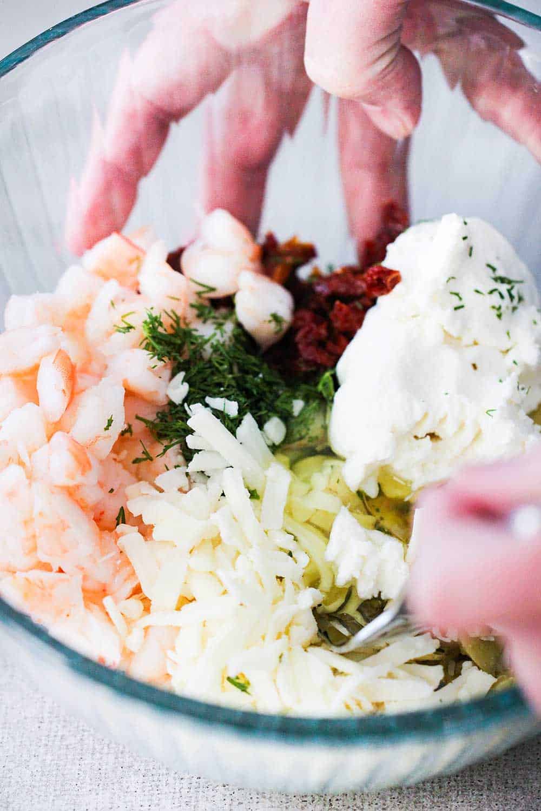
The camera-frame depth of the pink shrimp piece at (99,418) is 37.9 cm.
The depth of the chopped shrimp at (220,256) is 45.0 cm.
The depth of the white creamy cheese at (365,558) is 38.0 cm.
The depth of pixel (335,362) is 44.1 cm.
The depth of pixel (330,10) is 42.2 cm.
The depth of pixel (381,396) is 40.2 cm.
